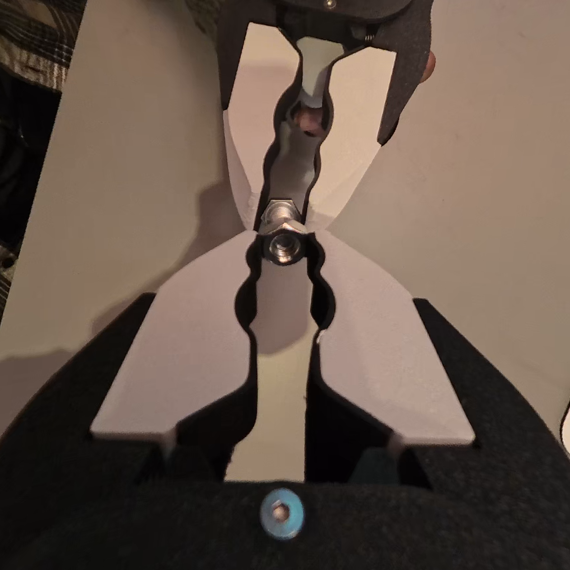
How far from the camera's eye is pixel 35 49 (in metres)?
0.285

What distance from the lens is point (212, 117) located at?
0.294m

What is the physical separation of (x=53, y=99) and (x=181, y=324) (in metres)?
0.362

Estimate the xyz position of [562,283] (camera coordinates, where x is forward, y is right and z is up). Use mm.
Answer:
(335, 254, 4)

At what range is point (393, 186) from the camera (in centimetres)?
31.3

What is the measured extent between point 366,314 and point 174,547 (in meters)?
0.060

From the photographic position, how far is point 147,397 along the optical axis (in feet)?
0.230

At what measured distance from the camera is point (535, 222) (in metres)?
0.326

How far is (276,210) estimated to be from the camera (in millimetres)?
160

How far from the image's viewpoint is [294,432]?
13.11 inches

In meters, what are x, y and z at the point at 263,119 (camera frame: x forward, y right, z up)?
(0.157, -0.010, 0.075)

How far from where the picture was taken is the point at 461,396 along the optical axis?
0.235ft

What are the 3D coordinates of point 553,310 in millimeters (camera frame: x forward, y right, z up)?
(338, 247, -20)

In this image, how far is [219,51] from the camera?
0.156 m
